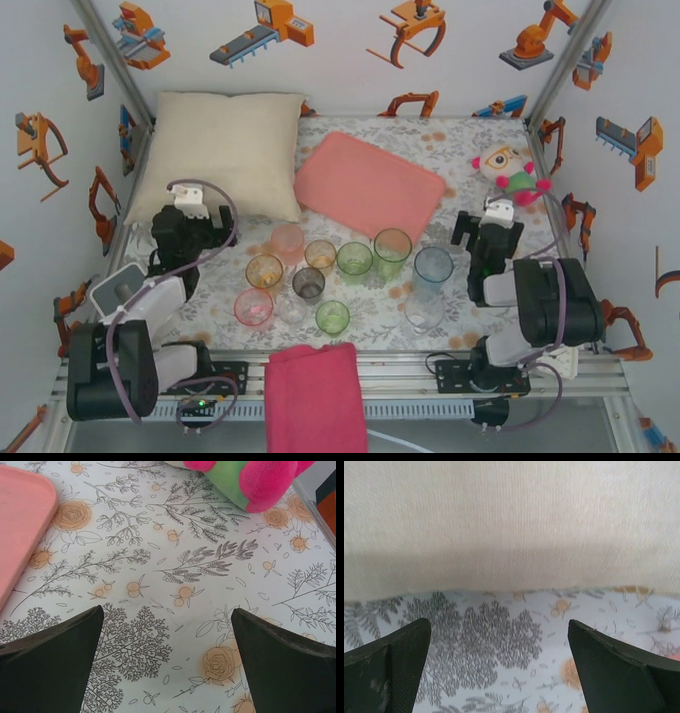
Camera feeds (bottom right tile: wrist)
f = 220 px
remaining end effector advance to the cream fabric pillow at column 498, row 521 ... 0.03 metres
